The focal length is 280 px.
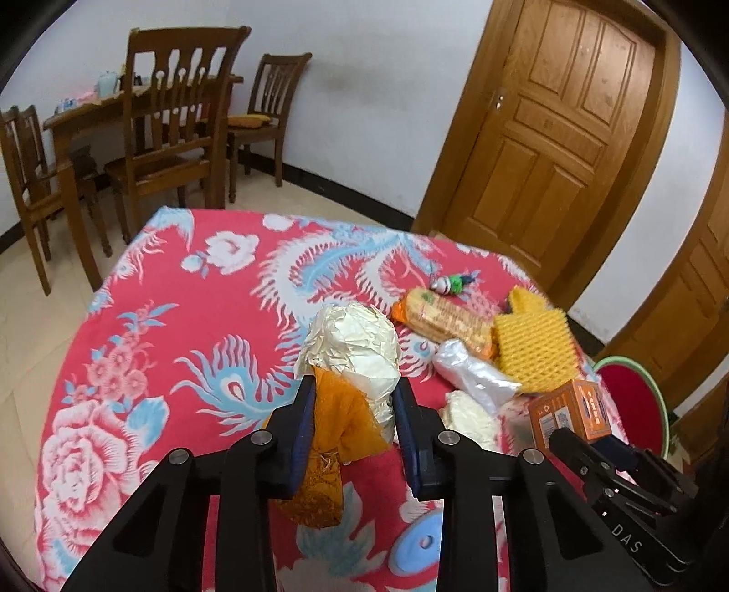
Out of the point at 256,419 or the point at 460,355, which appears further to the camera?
the point at 460,355

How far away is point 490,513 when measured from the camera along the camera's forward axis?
0.04m

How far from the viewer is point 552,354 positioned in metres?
0.21

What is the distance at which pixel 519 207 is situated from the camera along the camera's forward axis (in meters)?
1.31

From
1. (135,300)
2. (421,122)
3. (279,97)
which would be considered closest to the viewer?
(135,300)

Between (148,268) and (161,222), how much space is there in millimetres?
91

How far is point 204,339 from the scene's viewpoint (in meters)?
0.19

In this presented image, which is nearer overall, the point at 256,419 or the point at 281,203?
the point at 256,419

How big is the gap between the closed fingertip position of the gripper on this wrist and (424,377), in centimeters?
9.8

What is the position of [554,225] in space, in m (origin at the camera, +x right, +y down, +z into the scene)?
(1.080, -0.481, 1.224)

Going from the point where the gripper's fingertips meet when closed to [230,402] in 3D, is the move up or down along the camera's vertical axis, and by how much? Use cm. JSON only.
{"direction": "down", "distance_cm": 2.3}

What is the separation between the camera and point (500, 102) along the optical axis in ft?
3.46

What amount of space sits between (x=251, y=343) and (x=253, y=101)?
6.269 ft

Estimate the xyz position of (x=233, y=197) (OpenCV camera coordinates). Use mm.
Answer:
(-714, -659, 1413)

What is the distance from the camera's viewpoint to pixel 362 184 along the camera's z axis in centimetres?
151.9

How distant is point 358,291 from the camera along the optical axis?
265mm

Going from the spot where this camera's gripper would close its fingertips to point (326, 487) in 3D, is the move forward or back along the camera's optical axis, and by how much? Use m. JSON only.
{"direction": "back", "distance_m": 0.044}

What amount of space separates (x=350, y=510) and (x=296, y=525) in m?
0.03

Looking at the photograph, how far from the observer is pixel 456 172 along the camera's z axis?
1298 millimetres

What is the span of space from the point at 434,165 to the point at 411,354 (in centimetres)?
132.7

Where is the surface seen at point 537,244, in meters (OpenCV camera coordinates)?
(1.021, -0.389, 1.339)

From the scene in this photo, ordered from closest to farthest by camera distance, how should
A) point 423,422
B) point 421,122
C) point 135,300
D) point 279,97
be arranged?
1. point 423,422
2. point 135,300
3. point 421,122
4. point 279,97

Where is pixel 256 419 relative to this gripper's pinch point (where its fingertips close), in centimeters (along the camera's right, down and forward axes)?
(-6.3, 3.2, 2.8)

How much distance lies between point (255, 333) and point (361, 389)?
12.6 centimetres

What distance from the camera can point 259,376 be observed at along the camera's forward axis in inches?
7.07

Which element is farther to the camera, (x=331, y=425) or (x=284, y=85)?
(x=284, y=85)

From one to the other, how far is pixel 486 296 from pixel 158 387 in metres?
0.34
